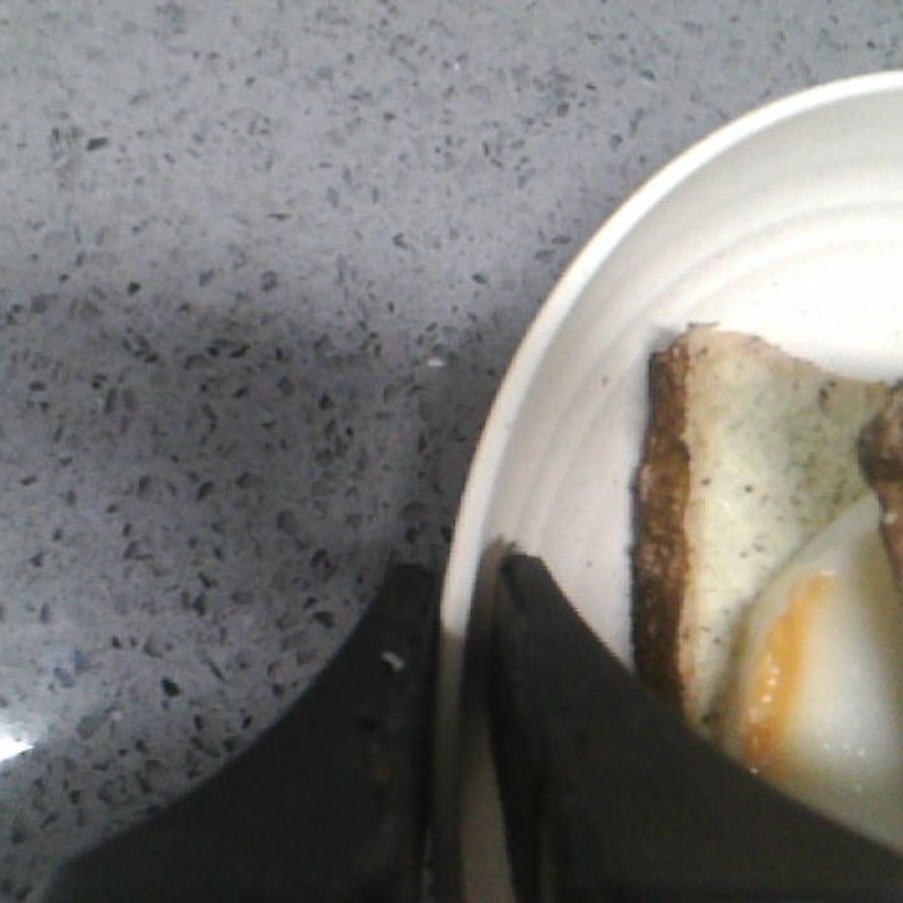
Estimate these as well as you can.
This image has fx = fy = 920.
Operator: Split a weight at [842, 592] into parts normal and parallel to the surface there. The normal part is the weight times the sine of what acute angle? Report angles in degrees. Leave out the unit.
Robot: 72
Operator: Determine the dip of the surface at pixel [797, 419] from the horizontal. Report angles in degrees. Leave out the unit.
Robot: 7
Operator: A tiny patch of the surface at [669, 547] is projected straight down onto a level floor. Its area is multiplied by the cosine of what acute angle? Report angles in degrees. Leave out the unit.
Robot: 87
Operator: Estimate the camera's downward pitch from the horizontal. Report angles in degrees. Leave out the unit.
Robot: 73
